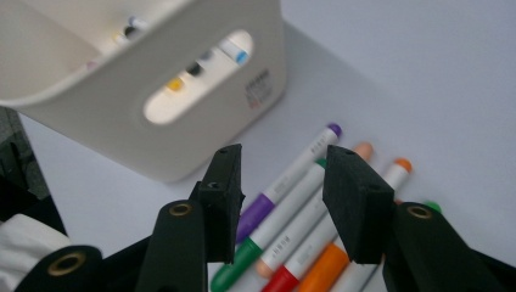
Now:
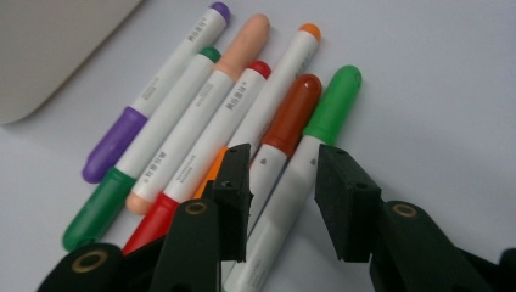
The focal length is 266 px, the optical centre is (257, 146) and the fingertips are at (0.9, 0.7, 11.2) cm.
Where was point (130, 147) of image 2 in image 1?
[261, 225]
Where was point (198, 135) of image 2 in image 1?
[312, 229]
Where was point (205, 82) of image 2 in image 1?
[319, 187]
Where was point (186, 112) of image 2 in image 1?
[304, 208]
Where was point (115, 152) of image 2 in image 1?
[249, 226]
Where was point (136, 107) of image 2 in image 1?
[268, 195]
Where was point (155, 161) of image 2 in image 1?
[280, 242]
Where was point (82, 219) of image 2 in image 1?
[224, 272]
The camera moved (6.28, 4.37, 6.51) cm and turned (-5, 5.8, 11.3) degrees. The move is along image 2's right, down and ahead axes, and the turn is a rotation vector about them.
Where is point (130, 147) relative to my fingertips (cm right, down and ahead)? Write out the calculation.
Same point in image 1: (261, 225)
Lens distortion: small
Corrected for the turn = (261, 225) rotated by (5, -5.8, -11.3) degrees = (247, 201)
Shift in x = 247 - 130 = 117 px
Pixels from centre = 247 - 257 = -10 px
Depth = (focal length * move right - pixels from centre * move ahead) / shift = (266 * 6.28 - (-10) * 6.51) / 117 = (1670.48 - (-65.1)) / 117 = 1735.58 / 117 = 14.8 cm
Right of the camera = (x - centre x) * depth / focal length = (130 - 257) * 14.8 / 266 = -7.1 cm
Down from the camera = (y - centre y) * depth / focal length = (147 - 146) * 14.8 / 266 = 0.1 cm
From the fingertips = (right, down, depth) - fingertips = (-7.1, 0.1, 14.8) - (0.9, 0.7, 11.2) = (-8.0, -0.6, 3.6) cm
If I closed now, would that point be between the fingertips? no
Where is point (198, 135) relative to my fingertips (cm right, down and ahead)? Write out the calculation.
Same point in image 1: (312, 229)
Lens distortion: small
Corrected for the turn = (312, 229) rotated by (5, -5.8, -11.3) degrees = (296, 194)
Shift in x = 296 - 198 = 98 px
Pixels from centre = 296 - 257 = 39 px
Depth = (focal length * move right - pixels from centre * move ahead) / shift = (266 * 6.28 - 39 * 6.51) / 98 = (1670.48 - 253.89) / 98 = 1416.59 / 98 = 14.5 cm
Right of the camera = (x - centre x) * depth / focal length = (198 - 257) * 14.5 / 266 = -3.2 cm
Down from the camera = (y - centre y) * depth / focal length = (135 - 146) * 14.5 / 266 = -0.6 cm
From the fingertips = (right, down, depth) - fingertips = (-3.2, -0.6, 14.5) - (0.9, 0.7, 11.2) = (-4.1, -1.3, 3.3) cm
If I closed now, would that point be between the fingertips? no
